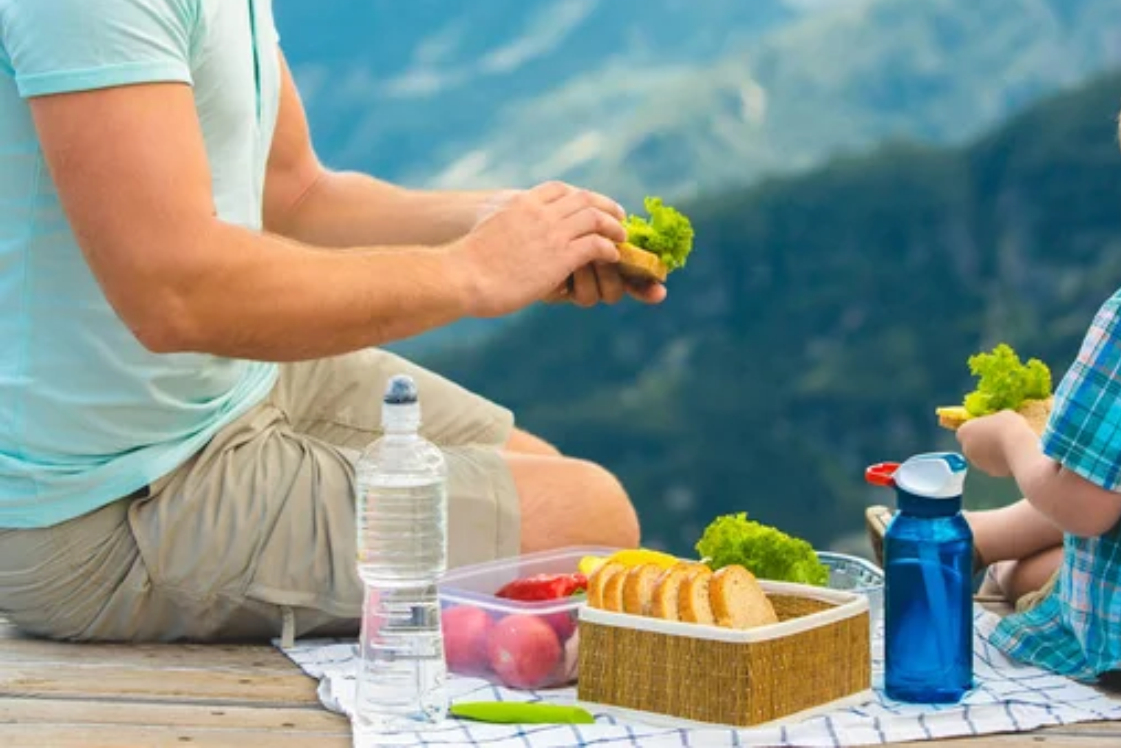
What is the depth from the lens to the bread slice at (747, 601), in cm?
303.5
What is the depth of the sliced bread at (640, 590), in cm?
306.8
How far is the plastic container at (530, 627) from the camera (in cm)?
324.0
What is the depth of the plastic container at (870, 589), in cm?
367.8
